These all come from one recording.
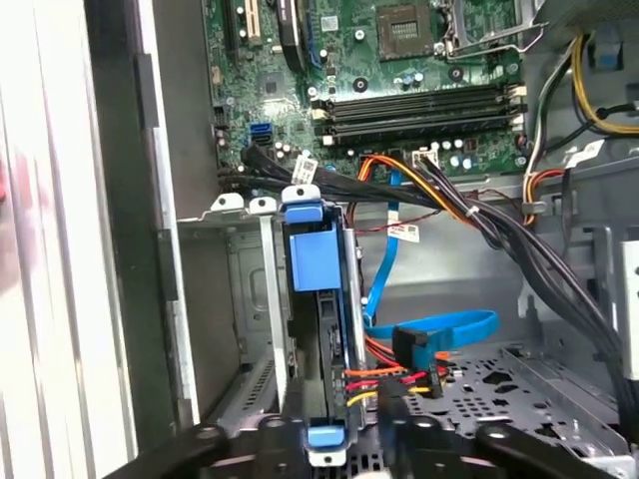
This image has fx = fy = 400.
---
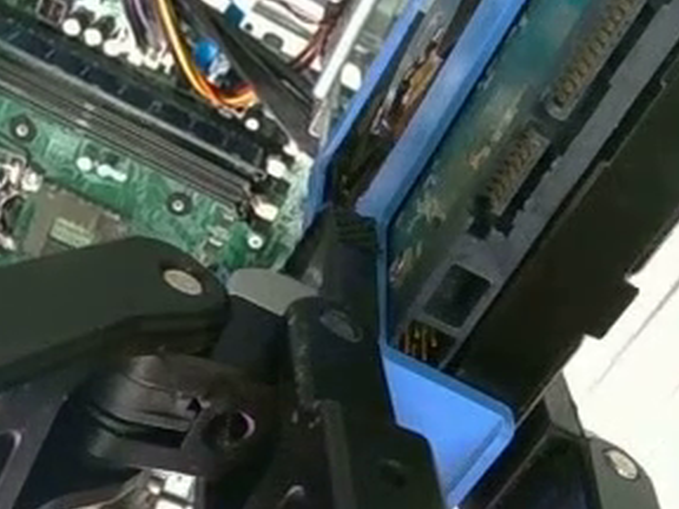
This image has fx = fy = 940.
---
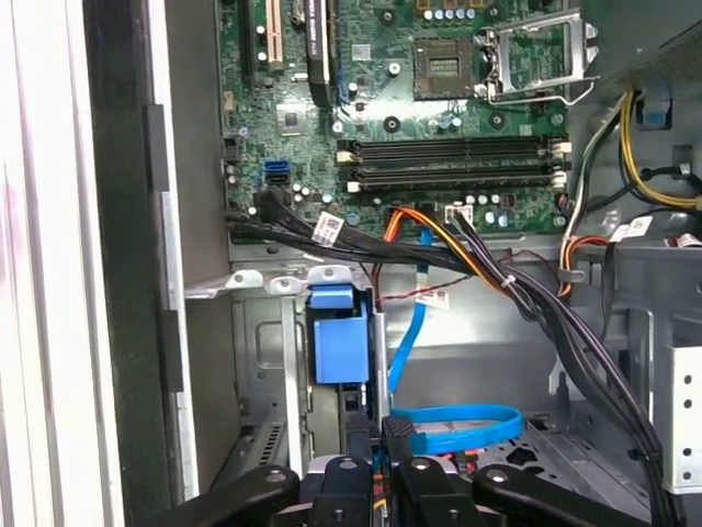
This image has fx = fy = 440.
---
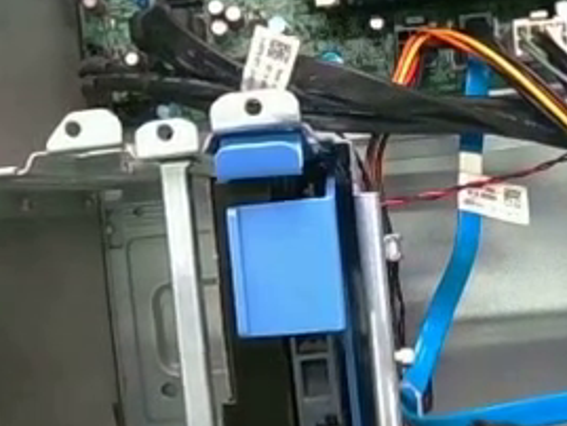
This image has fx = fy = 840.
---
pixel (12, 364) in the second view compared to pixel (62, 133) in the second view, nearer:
pixel (12, 364) in the second view
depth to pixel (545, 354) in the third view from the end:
4.9 in
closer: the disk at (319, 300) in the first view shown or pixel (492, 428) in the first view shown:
pixel (492, 428) in the first view shown
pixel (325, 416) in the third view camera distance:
7.3 in
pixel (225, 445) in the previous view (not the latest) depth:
11.1 in
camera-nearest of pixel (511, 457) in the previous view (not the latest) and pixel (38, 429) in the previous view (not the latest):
pixel (38, 429) in the previous view (not the latest)
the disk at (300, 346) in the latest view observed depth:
6.7 in
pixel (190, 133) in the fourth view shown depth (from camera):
6.5 in
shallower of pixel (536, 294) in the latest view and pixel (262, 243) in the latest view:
pixel (262, 243) in the latest view
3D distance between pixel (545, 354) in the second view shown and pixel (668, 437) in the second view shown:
16.8 in
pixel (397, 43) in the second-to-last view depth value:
12.2 in
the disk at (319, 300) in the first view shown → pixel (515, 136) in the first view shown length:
9.0 in
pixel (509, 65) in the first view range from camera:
12.2 in
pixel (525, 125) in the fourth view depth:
9.8 in
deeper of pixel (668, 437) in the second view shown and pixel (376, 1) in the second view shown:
pixel (668, 437) in the second view shown
